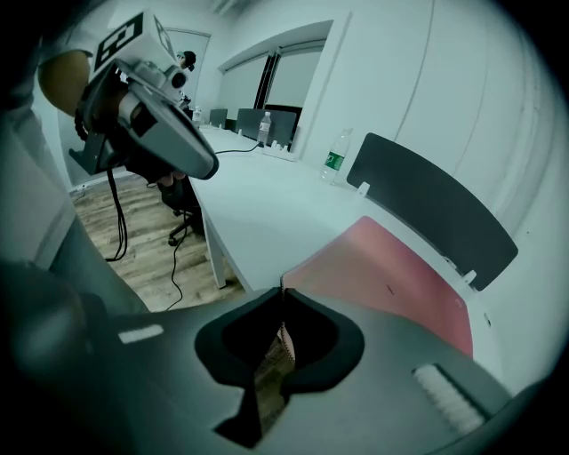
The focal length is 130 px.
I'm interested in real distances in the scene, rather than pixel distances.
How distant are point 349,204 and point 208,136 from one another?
1.04m

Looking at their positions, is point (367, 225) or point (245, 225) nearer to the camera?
point (245, 225)

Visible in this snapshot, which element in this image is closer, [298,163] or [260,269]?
[260,269]

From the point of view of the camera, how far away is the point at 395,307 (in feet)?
0.49

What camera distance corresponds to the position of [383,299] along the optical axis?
0.518ft

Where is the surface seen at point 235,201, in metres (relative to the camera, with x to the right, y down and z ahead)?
(-0.098, -0.045, 0.253)

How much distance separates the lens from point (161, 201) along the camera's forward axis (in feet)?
4.03

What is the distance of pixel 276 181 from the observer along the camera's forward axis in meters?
0.38

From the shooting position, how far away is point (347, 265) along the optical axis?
198 mm

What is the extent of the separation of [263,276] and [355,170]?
1.902 feet

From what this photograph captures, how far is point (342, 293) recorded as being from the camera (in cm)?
15.6

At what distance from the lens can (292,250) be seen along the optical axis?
19.6 centimetres

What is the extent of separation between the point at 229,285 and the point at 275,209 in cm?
79.6

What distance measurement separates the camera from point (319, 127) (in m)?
0.67

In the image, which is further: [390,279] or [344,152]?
[344,152]

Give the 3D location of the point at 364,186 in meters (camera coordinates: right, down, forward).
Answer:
(0.338, -0.160, 0.509)

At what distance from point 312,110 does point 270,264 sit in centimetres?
88.0

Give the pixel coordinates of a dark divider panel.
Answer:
(428, 200)
